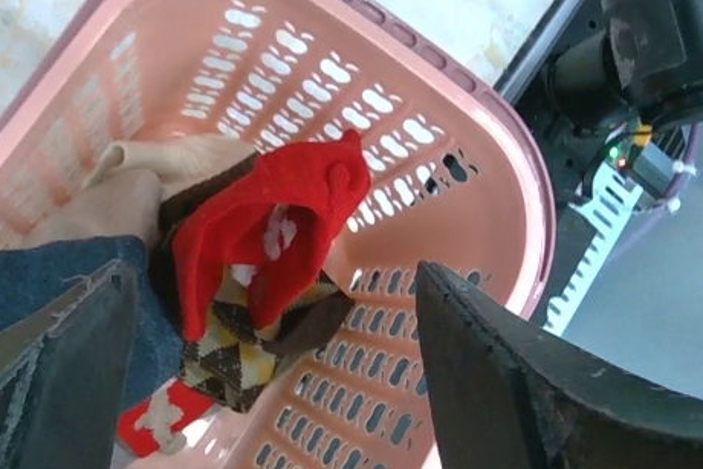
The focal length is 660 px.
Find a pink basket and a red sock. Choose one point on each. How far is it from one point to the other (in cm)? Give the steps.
Pink basket: at (225, 42), depth ≈ 29.2 cm
Red sock: at (320, 190), depth ≈ 25.6 cm
Offset across the image ≈ 7.7 cm
Depth offset = 29.2 - 25.6 = 3.6 cm
Straight-line distance = √(offset across the image² + depth offset²) = √(7.7² + 3.6²) = 8.5 cm
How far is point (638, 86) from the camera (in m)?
0.35
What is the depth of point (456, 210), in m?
0.29
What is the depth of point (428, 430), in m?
0.24
